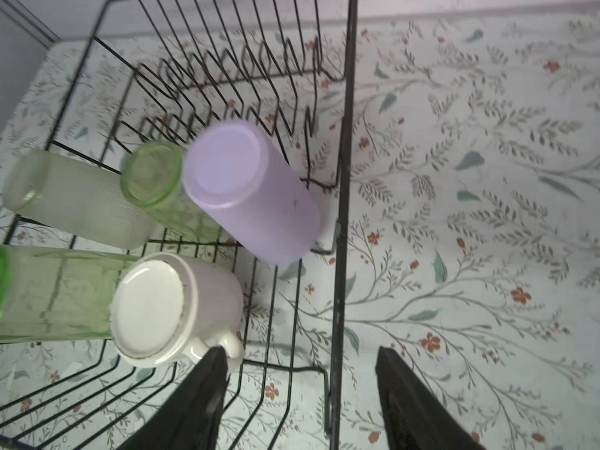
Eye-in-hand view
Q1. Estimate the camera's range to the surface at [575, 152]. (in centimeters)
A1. 25.1

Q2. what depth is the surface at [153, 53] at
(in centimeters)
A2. 46.2

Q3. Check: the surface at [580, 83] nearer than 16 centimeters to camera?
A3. No

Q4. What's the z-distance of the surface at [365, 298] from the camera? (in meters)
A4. 0.262

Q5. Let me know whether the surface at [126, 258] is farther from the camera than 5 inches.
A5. Yes

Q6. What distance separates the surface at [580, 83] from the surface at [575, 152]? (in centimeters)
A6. 8.1

